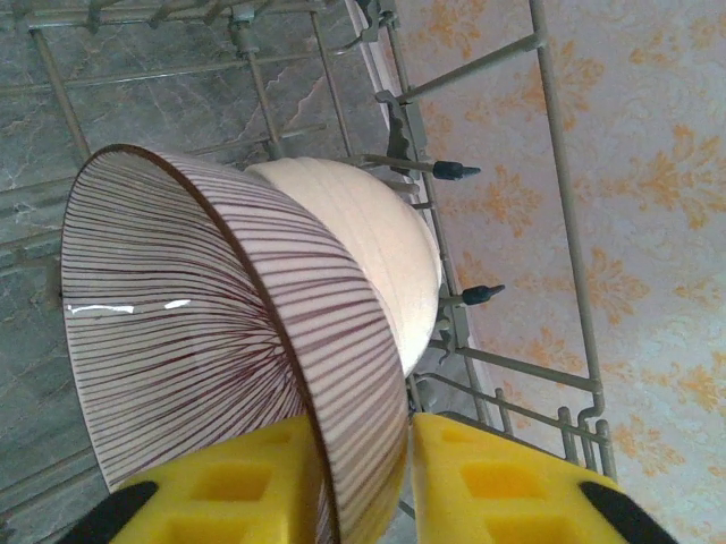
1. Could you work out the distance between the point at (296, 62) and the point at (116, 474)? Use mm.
249 mm.
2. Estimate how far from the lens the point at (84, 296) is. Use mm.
129 mm.
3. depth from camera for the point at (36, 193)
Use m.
0.21 m.
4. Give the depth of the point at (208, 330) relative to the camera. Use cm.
15 cm.
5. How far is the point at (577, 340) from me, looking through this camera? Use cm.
35 cm.
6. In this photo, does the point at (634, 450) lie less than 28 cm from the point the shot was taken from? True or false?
False.
